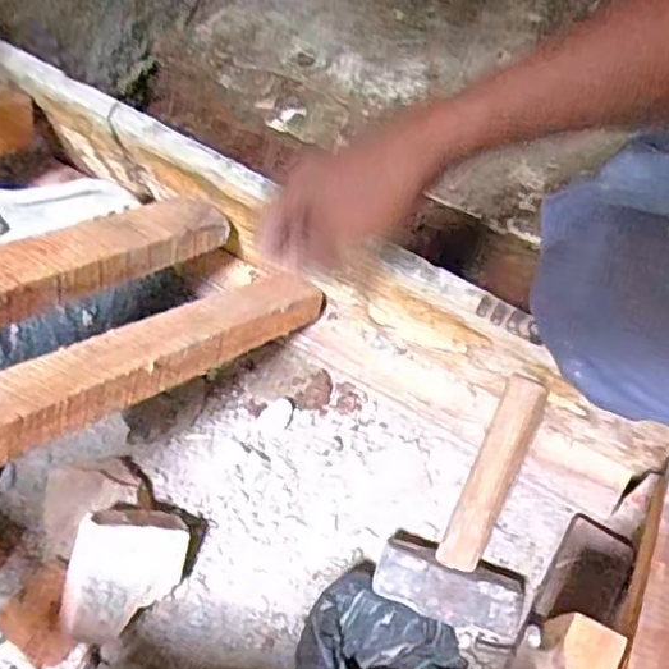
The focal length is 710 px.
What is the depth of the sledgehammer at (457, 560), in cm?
62.2
